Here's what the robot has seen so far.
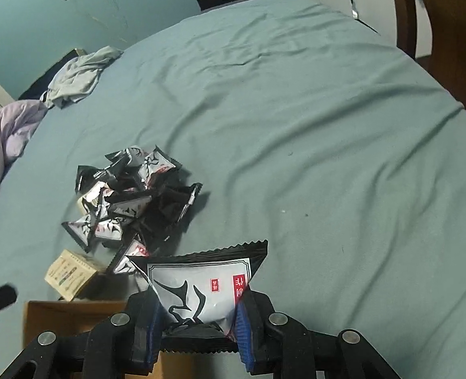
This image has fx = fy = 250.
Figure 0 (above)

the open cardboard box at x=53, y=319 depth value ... 21.6 cm.
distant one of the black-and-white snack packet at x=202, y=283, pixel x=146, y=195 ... Pixel x=146, y=195.
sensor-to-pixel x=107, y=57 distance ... 70.4 cm.
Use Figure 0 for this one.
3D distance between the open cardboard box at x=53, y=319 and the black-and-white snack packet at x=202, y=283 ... 26.9 cm.
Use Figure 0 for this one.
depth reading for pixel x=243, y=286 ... 9.5 cm.
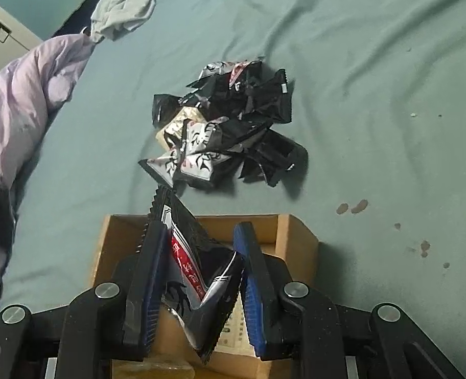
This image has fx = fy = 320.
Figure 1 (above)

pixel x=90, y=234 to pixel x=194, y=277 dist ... 36.2 cm.
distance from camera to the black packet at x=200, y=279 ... 10.6 cm.
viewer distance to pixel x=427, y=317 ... 17.5 cm.
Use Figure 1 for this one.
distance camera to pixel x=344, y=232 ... 23.7 cm.
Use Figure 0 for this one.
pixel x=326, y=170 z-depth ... 26.7 cm.
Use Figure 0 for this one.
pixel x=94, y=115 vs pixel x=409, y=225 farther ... Pixel x=94, y=115.
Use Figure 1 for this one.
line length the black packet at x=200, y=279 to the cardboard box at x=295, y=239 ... 10.3 cm.
